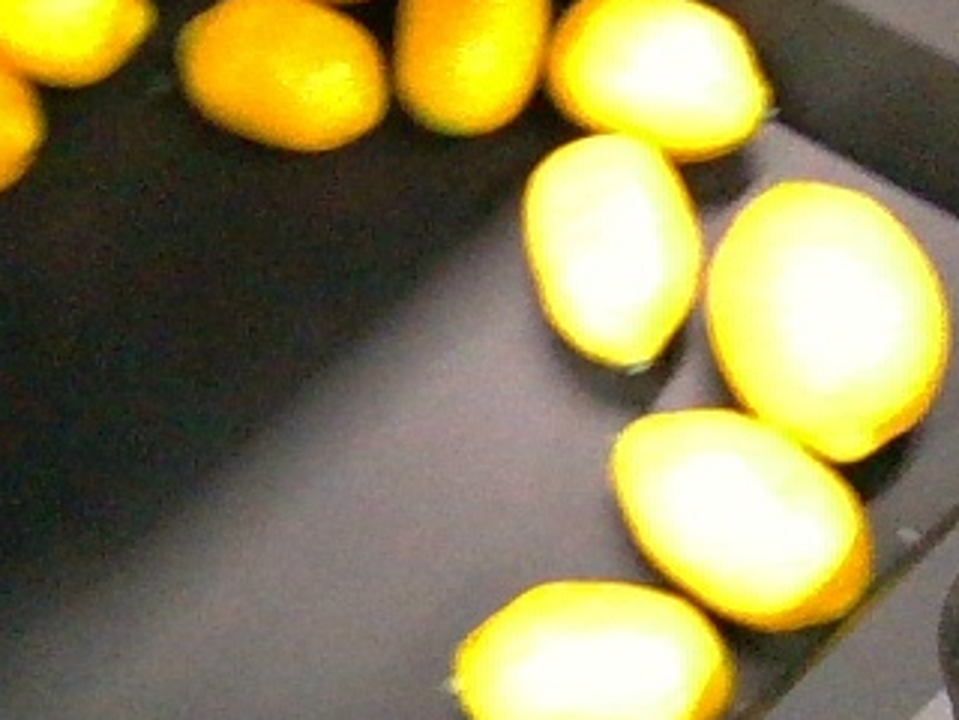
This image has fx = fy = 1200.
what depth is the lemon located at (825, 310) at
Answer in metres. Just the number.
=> 0.344
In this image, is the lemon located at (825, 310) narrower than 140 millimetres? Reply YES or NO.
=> YES.
